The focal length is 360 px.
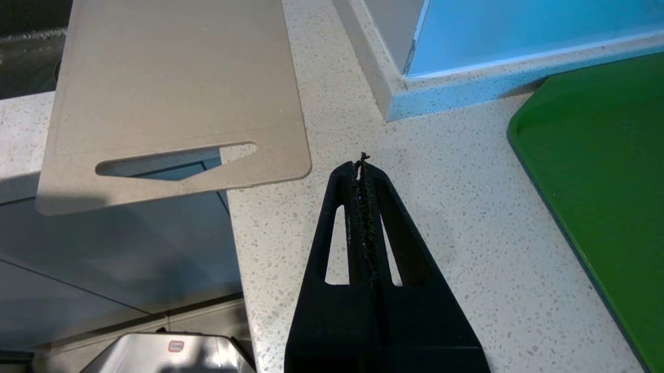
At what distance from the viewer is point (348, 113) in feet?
1.533

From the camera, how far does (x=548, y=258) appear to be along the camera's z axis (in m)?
0.412

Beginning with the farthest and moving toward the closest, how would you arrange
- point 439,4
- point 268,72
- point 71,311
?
point 71,311, point 268,72, point 439,4

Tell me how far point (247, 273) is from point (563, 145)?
43.2 cm

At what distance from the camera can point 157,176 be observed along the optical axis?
425mm

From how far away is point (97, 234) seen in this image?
0.503m

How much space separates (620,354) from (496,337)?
0.128 metres

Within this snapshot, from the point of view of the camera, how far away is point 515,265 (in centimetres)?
40.5

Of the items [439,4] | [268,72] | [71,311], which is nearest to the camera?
[439,4]

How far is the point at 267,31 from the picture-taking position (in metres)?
0.513

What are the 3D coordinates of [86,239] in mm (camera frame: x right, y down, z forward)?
(-351, 75, 509)

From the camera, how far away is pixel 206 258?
2.261ft

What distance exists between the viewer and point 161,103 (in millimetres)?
445

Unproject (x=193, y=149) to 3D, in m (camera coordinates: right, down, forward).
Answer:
(-0.161, -0.043, 0.422)

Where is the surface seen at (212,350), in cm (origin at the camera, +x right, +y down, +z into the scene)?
(-26.2, 36.0, 79.3)

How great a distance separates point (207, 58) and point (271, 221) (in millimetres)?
245

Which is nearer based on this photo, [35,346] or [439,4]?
[439,4]

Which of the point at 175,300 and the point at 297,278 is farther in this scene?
the point at 175,300

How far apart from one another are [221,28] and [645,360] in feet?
2.044

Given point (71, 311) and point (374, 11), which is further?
point (71, 311)

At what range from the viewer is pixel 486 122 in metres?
0.483

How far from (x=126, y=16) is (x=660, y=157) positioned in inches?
29.68

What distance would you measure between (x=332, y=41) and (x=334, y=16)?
53 millimetres
